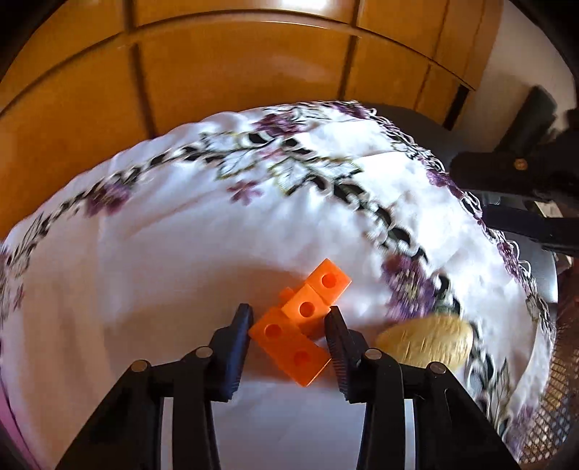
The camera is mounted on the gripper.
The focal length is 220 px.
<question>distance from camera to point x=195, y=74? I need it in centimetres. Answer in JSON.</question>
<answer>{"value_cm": 21.9}</answer>
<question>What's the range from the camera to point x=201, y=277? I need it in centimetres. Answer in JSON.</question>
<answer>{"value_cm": 13.2}</answer>
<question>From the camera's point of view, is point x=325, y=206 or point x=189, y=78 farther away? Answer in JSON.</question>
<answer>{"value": "point x=189, y=78"}</answer>
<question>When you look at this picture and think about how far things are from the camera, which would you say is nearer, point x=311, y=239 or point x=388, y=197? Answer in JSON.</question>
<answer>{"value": "point x=311, y=239"}</answer>
